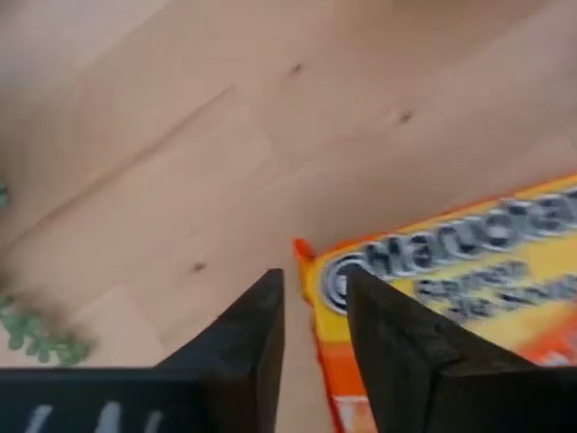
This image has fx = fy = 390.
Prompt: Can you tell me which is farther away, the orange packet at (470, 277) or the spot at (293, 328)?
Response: the spot at (293, 328)

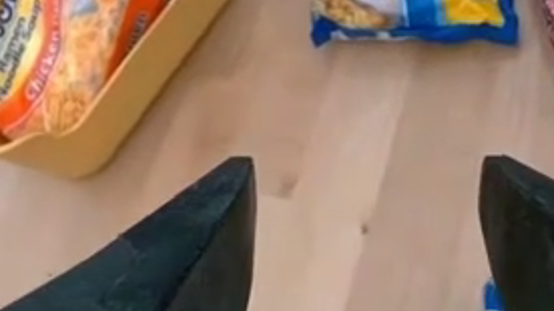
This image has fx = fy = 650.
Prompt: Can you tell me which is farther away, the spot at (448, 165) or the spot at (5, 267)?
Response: the spot at (5, 267)

